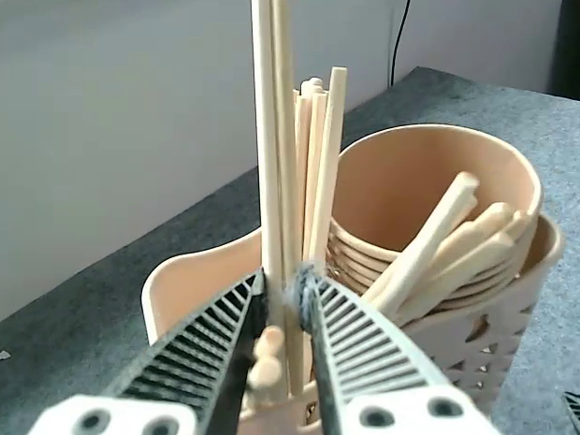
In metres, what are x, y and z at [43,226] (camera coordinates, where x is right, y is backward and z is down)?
(-0.222, -0.383, 0.008)

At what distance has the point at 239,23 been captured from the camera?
1.405 feet

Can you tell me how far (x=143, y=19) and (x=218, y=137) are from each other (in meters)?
0.141

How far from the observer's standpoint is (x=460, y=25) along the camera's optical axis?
27.21 inches

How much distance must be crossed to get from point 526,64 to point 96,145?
905 mm

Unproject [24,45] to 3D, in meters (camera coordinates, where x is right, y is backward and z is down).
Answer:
(-0.197, -0.314, -0.128)

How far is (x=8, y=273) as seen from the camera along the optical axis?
380 mm

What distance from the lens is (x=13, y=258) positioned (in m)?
0.377

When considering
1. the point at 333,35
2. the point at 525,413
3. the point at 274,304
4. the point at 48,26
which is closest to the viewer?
the point at 274,304

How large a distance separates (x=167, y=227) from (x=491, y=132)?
0.386 m

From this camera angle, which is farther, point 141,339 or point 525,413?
point 141,339

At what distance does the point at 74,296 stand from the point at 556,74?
1149 millimetres

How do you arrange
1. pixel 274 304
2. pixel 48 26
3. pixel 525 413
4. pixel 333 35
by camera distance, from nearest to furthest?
pixel 274 304
pixel 525 413
pixel 48 26
pixel 333 35

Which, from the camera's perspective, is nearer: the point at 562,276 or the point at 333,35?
the point at 562,276

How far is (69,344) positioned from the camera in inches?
14.16

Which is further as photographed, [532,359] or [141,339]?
[141,339]

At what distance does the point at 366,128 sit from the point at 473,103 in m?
0.144

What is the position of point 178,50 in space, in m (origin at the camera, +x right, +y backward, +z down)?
(-0.105, -0.398, -0.156)

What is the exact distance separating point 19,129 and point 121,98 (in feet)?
0.280

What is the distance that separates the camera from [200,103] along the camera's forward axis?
43.7 cm

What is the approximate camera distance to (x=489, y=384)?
20.3 centimetres

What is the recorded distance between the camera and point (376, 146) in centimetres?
19.1

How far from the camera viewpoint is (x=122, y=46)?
36.2 cm
